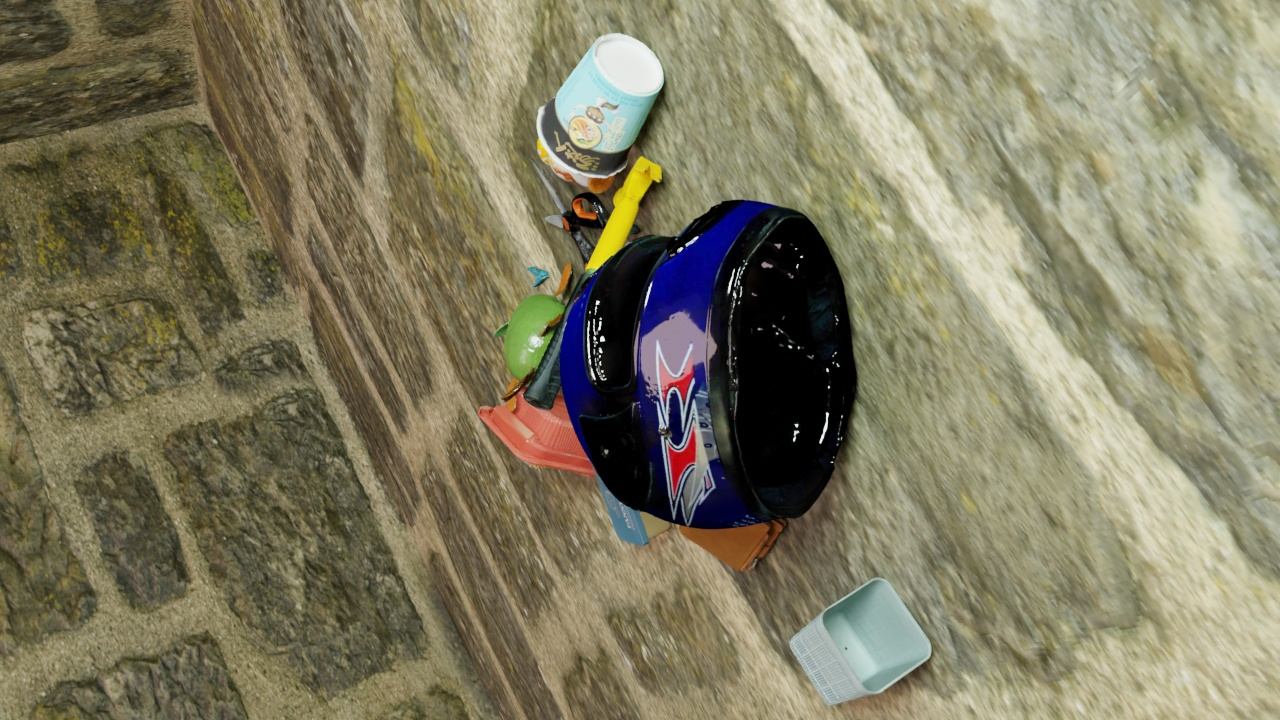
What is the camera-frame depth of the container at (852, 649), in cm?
93.2
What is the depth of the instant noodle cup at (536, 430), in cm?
135.0
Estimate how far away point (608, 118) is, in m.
0.893
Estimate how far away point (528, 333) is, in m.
1.229
